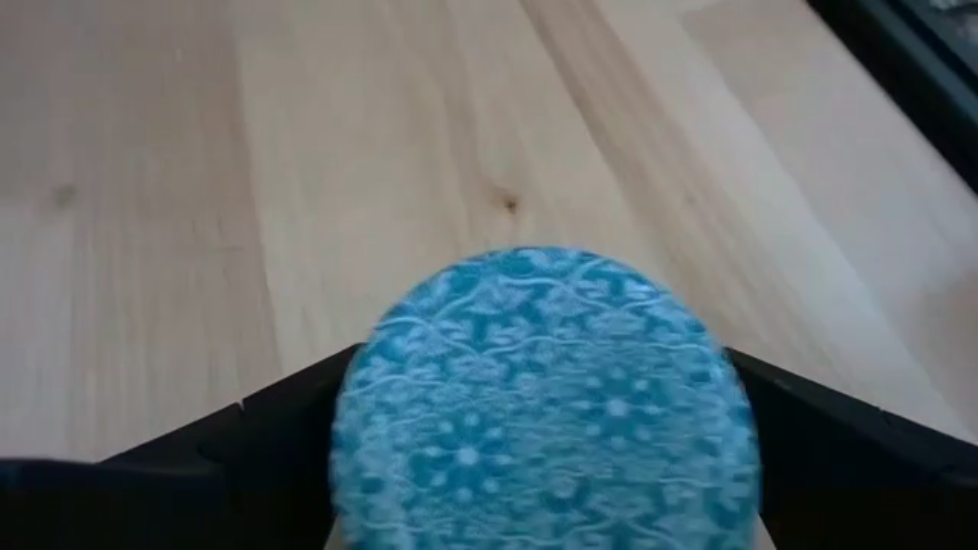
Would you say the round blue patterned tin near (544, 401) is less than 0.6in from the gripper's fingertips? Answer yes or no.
No.

